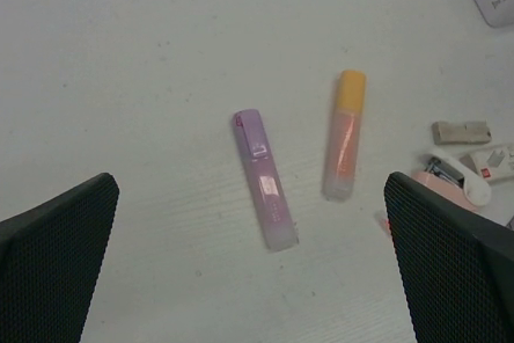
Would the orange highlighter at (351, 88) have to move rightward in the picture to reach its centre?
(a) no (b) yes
a
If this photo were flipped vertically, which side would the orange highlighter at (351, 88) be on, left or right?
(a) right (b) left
a
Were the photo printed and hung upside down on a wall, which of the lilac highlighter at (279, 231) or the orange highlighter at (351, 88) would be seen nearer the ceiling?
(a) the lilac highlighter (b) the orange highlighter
a
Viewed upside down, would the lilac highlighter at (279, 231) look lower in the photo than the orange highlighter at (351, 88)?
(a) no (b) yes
a
